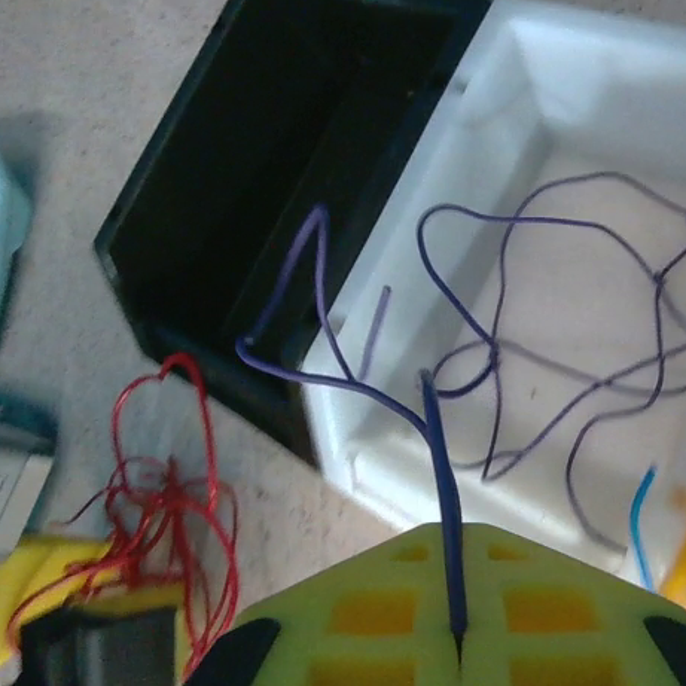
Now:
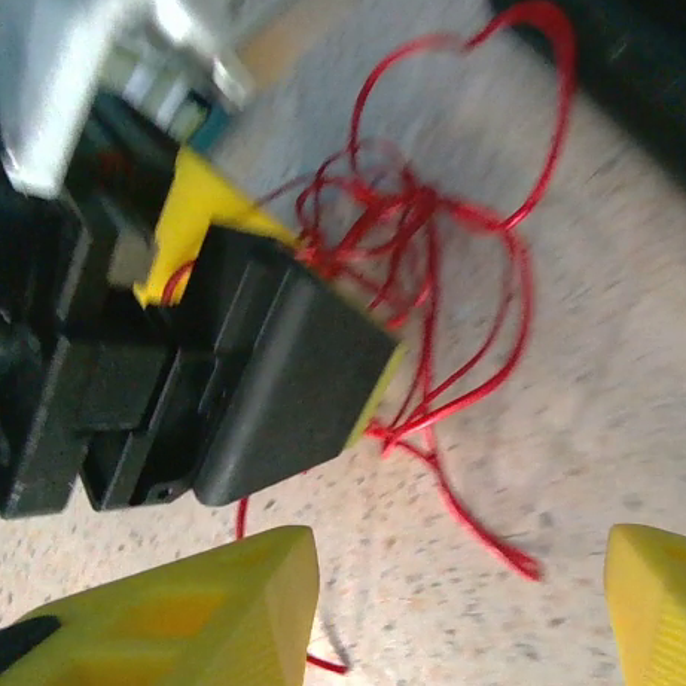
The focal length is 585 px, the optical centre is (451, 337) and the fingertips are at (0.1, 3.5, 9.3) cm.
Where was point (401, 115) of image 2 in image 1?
[150, 425]
